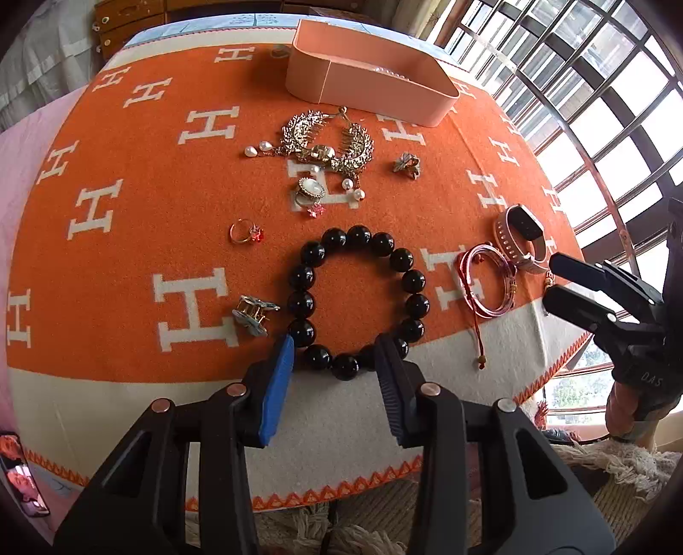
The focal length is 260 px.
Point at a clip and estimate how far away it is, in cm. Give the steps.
Location: (254, 316)
Endpoints: (246, 328), (261, 299)
Span in the image = √((261 - 246)² + (328 - 299)²) = 33 px
Actual span ≈ 1.7 cm
Distance = focal length · actual span / span in the image = 260 · 1.7 / 33 = 13.4 cm
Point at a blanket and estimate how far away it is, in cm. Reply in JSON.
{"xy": [128, 239], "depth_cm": 13.0}
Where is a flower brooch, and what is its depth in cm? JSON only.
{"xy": [407, 165], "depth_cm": 19.5}
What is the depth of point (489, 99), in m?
0.35
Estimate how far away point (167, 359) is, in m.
0.12
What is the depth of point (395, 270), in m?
0.16
